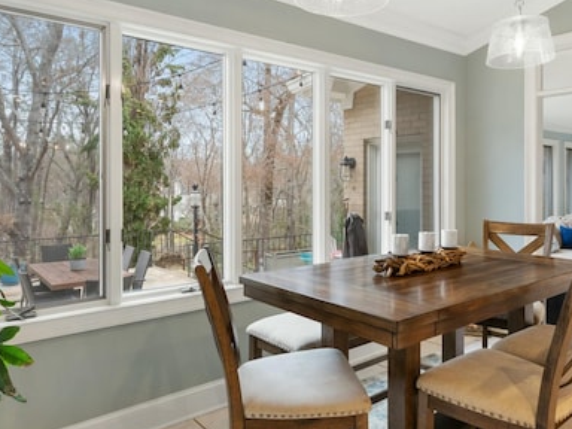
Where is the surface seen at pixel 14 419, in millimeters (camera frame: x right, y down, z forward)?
(-1237, 940, 2320)

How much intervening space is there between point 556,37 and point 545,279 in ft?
8.56

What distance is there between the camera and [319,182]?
3.44 metres

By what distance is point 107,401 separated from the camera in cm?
255

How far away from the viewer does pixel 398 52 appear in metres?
3.83

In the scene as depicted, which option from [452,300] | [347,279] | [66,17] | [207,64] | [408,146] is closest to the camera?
[452,300]

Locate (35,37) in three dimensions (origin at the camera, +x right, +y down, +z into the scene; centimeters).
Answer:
(-120, -85, 242)

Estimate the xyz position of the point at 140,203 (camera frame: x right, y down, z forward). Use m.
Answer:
(-0.80, -0.06, 2.75)

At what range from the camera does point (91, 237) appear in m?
2.59

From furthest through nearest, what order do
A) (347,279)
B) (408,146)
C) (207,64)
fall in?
1. (408,146)
2. (207,64)
3. (347,279)

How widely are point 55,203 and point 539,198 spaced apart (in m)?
3.61

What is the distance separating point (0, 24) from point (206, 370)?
2.06m

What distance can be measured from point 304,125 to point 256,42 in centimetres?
67

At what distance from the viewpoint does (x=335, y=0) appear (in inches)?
79.9

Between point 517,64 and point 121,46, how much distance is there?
2229 millimetres

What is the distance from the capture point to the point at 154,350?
2703 millimetres

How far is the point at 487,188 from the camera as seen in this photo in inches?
167

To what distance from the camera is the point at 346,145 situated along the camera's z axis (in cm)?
371

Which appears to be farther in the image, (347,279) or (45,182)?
(45,182)

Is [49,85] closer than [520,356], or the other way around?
[520,356]

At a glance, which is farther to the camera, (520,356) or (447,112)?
(447,112)

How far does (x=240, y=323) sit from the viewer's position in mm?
3074

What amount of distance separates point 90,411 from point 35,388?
30cm
